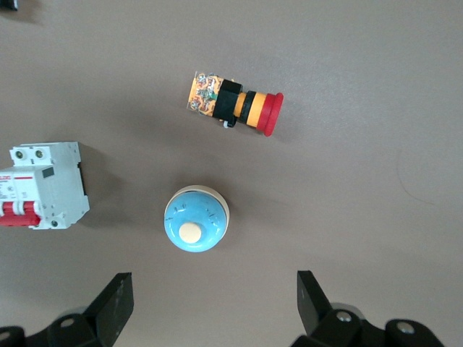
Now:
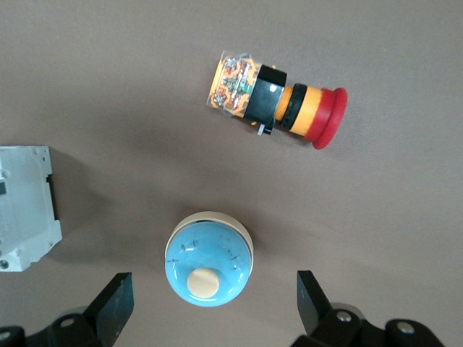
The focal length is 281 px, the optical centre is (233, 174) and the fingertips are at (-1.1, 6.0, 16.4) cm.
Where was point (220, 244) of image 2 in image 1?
[201, 205]
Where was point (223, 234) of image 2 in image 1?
[204, 199]
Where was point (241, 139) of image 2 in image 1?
[215, 131]
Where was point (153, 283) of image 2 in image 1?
[157, 241]
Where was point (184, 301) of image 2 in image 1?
[177, 248]
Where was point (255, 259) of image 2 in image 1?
[230, 219]
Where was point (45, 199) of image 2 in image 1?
[77, 180]
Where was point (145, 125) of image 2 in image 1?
[146, 124]
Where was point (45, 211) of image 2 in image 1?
[78, 189]
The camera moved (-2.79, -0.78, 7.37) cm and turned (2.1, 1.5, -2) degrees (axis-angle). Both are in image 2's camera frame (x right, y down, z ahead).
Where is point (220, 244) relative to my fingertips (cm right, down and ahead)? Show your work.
Same point in image 1: (201, 205)
Lens distortion: small
Without the rotation = (201, 205) rotated by (-2.1, -1.5, 2) degrees = (192, 214)
Disparity in y = 214 - 244 = -30 px
Pixels from centre = 214 - 174 = 40 px
Depth = (focal length * move down - pixels from centre * move ahead) / disparity = (281 * (-0.78) - 40 * 7.37) / (-30) = (-219.18 - 294.8) / (-30) = -513.98 / (-30) = 17.1 cm
Right of the camera = (x - centre x) * depth / focal length = (220 - 233) * 17.1 / 281 = -0.8 cm
Down from the camera = (y - centre y) * depth / focal length = (244 - 174) * 17.1 / 281 = 4.3 cm
Offset = (right, down, depth) - fingertips = (-0.8, 4.3, 17.1) - (-1.1, 6.0, 16.4) = (0.3, -1.7, 0.7) cm
Between the fingers? maybe
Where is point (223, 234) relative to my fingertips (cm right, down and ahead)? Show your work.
Same point in image 1: (204, 199)
Lens distortion: small
Without the rotation = (204, 199) rotated by (-2.1, -1.5, 2) degrees = (195, 208)
Disparity in x = 195 - 223 = -28 px
Pixels from centre = 195 - 233 = -38 px
Depth = (focal length * move right - pixels from centre * move ahead) / disparity = (281 * (-2.79) - (-38) * 7.37) / (-28) = (-783.99 - (-280.06)) / (-28) = -503.93 / (-28) = 18.0 cm
Right of the camera = (x - centre x) * depth / focal length = (223 - 233) * 18.0 / 281 = -0.6 cm
Down from the camera = (y - centre y) * depth / focal length = (234 - 174) * 18.0 / 281 = 3.8 cm
Offset = (right, down, depth) - fingertips = (-0.6, 3.8, 18.0) - (-1.1, 6.0, 16.4) = (0.5, -2.2, 1.6) cm
Between the fingers? no
